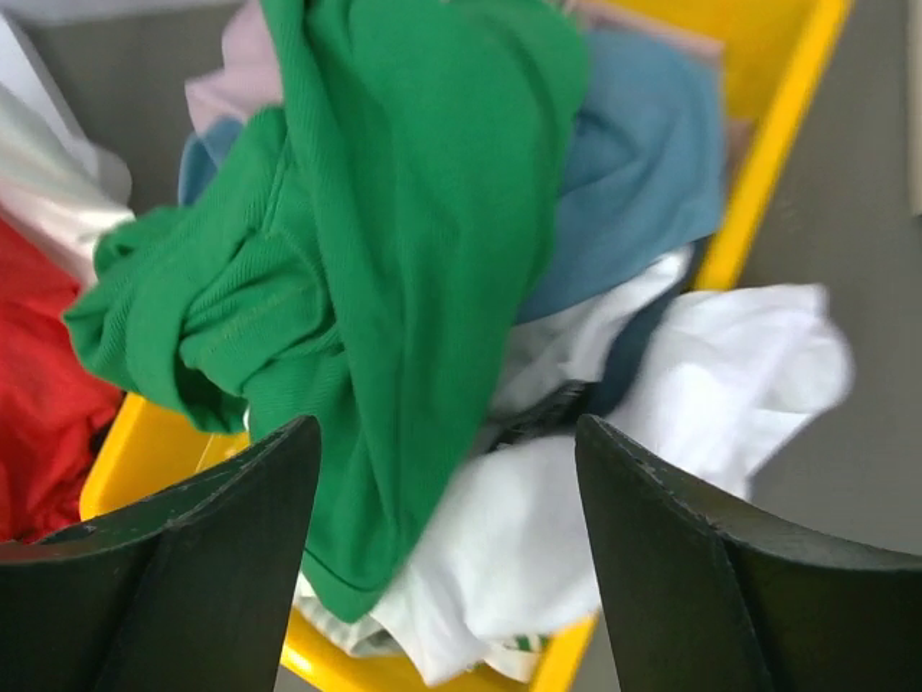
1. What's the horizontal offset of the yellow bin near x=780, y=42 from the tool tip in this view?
Right 15.1 cm.
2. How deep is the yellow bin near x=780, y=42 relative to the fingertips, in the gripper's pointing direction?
19.3 cm.
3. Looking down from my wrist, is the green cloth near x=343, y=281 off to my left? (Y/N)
Y.
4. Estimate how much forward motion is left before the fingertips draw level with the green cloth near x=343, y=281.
5.0 cm.
